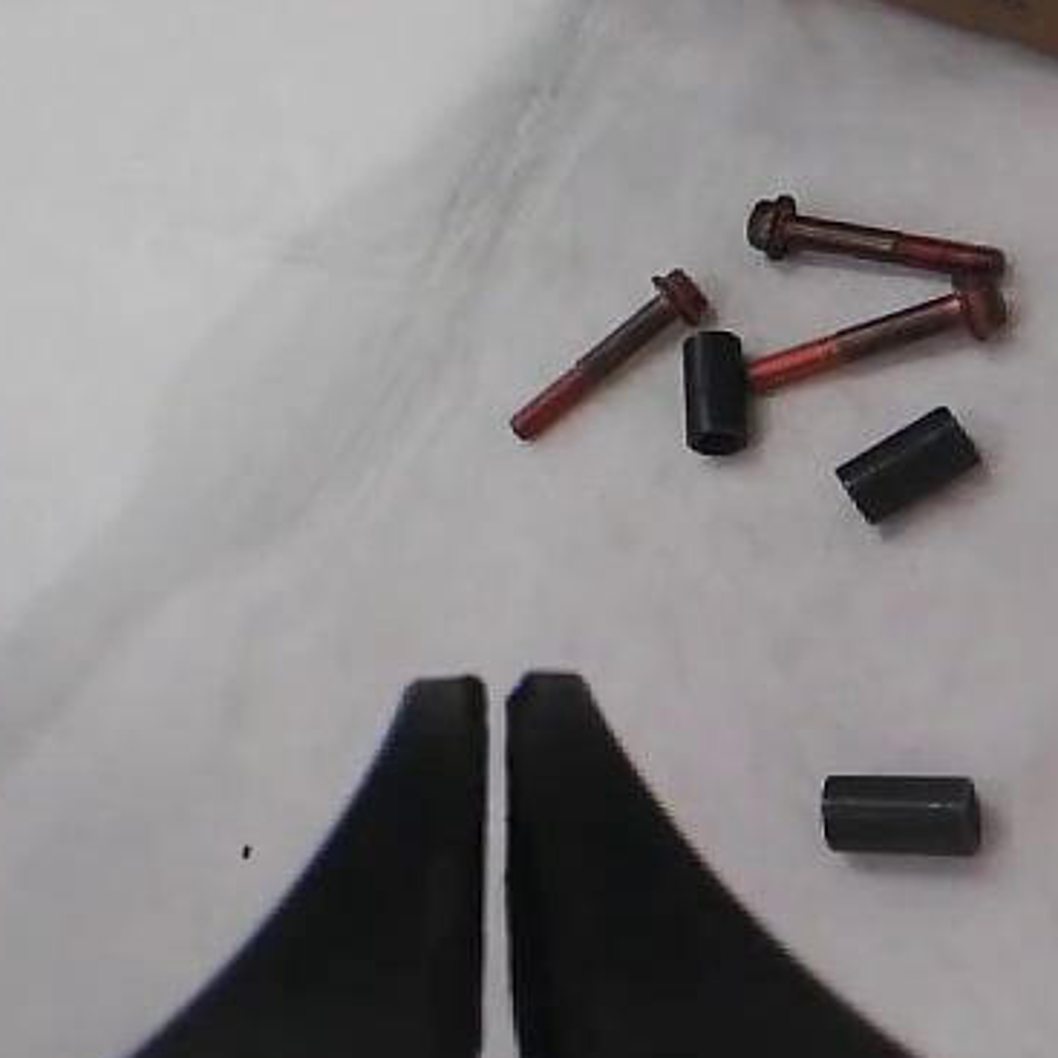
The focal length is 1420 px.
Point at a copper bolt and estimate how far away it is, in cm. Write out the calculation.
Position in the image: (975, 307)
Opposite edges: (750, 364), (1002, 302)
Apparent size = √((1002 - 750)² + (364 - 302)²) = 260 px
Physical size ≈ 7.0 cm
Depth = focal length × physical size / apparent size = 1420 × 7.0 / 260 = 38.2 cm
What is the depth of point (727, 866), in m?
0.361
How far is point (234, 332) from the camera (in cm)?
53.7
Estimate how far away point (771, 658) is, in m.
0.379
